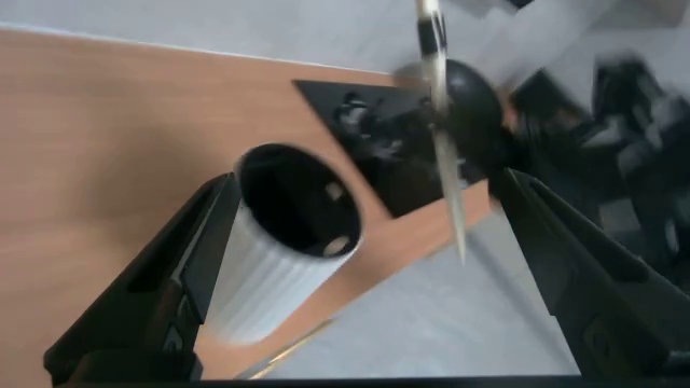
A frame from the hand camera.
Input: For this photo, is the spot at pixel (472,346) or the spot at pixel (72,168) closer to the camera?
Output: The spot at pixel (72,168)
Input: If I'm looking through this camera, how far away is the spot at pixel (530,28)?
Output: Roughly 1.40 m
Input: How far is it from the spot at pixel (72,168) over to the spot at pixel (430,220)?
Output: Roughly 0.66 m
Input: Distance to the spot at pixel (441,275) exceeds distance to the spot at pixel (396,354) by how much?
Output: Roughly 0.47 m
